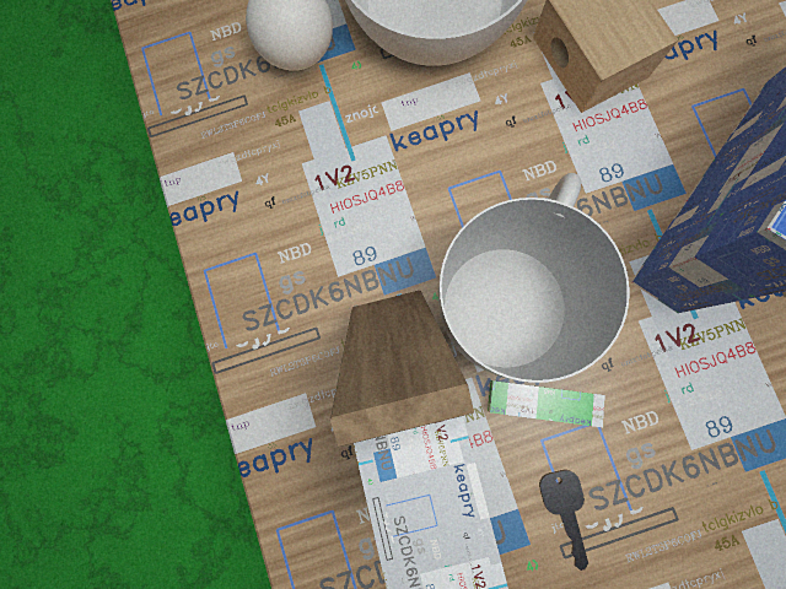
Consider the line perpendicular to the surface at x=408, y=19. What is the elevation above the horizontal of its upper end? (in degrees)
90
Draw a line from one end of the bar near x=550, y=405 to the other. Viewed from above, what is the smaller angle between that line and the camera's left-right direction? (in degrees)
7
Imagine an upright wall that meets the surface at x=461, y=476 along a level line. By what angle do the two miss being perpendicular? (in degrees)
0
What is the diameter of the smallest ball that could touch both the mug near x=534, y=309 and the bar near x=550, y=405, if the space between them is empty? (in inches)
0.3
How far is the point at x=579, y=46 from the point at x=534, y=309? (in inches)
6.6
